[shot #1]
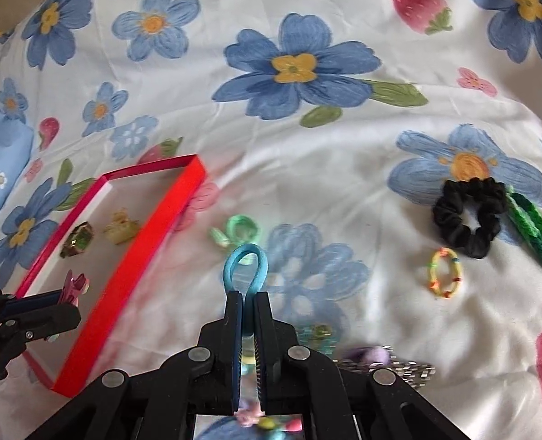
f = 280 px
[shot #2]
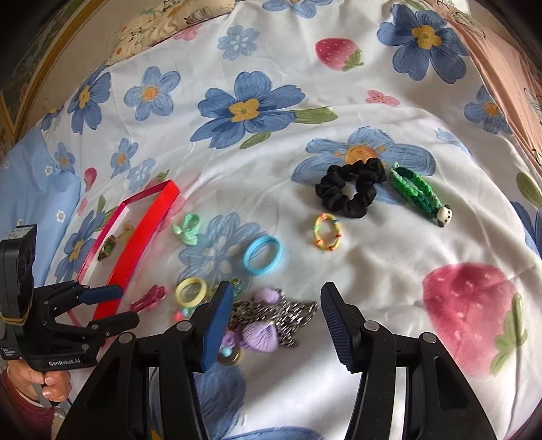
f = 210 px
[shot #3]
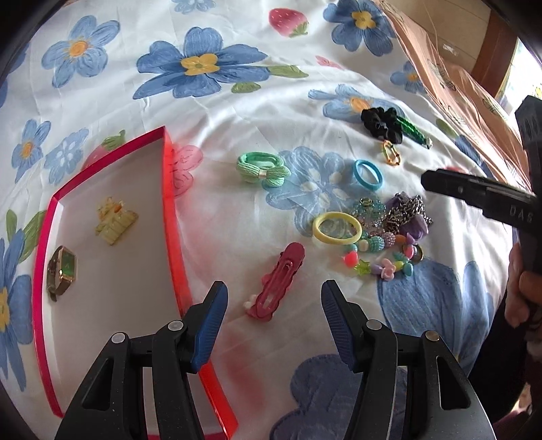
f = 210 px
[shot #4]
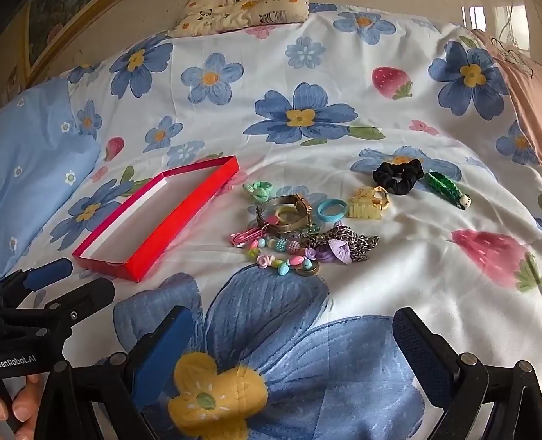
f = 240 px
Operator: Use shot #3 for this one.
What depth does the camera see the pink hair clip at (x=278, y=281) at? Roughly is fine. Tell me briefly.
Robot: Approximately 14 cm.
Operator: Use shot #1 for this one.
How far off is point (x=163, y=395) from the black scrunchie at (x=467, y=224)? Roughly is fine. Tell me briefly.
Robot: Roughly 22 cm in a straight line.
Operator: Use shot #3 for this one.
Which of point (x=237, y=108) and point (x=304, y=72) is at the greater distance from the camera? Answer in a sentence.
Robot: Point (x=304, y=72) is further.
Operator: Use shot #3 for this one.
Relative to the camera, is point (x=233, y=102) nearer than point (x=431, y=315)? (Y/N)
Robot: N.
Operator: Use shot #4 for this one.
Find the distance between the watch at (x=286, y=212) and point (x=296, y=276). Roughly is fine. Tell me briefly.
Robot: Estimated: 10 cm.
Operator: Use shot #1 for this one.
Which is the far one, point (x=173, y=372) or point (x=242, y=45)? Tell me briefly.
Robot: point (x=242, y=45)
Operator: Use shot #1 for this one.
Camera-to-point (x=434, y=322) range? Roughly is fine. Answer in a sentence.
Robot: It's roughly 15 cm from the lens.
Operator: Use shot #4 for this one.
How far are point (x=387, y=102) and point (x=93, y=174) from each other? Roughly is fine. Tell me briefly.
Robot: Around 95 cm.
